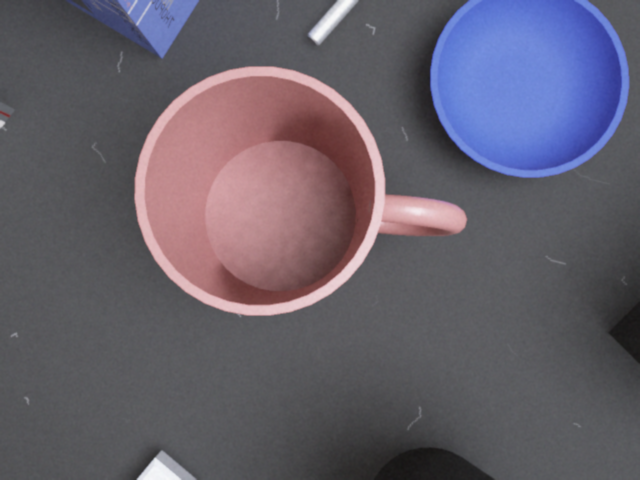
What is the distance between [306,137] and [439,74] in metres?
0.07

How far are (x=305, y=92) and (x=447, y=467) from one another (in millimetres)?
159

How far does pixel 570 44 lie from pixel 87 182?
247 millimetres

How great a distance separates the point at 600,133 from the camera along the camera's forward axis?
0.849 feet

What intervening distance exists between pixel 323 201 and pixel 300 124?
4.9 cm

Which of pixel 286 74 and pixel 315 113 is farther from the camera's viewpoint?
pixel 315 113

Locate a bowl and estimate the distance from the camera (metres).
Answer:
[529, 83], 0.277 metres

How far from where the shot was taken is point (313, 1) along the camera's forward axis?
0.28 meters

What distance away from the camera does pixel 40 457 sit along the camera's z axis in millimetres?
273

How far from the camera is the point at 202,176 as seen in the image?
25.1 centimetres

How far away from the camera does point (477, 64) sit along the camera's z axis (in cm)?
27.8

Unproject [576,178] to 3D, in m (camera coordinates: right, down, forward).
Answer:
(0.128, -0.031, 0.279)

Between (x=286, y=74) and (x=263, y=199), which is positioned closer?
(x=286, y=74)

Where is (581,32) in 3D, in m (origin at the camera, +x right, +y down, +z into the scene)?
(0.125, -0.099, 0.268)

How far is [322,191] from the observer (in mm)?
275

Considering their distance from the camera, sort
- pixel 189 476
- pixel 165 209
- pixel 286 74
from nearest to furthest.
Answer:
pixel 286 74
pixel 165 209
pixel 189 476

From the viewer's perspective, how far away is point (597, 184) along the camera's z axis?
0.916ft

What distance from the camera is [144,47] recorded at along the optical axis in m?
0.28
